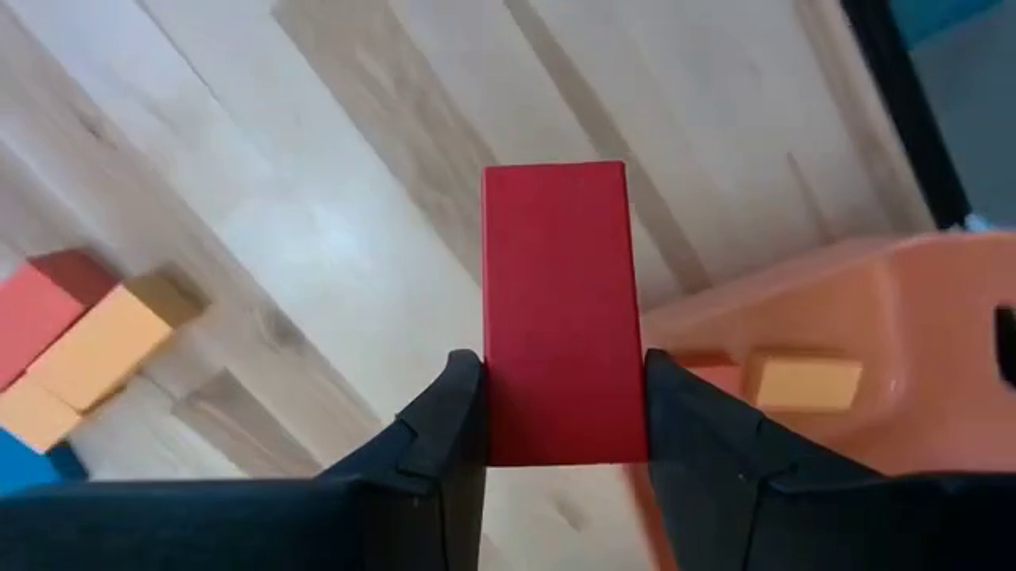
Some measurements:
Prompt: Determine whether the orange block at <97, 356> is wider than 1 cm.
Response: Yes.

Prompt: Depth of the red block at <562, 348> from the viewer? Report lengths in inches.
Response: 3.8 in.

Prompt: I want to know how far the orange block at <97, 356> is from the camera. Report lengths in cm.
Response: 22.5 cm.

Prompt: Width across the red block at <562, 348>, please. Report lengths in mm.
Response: 30 mm.

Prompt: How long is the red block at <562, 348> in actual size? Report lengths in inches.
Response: 2.3 in.

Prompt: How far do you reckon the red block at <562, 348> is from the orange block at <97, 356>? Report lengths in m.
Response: 0.232 m.

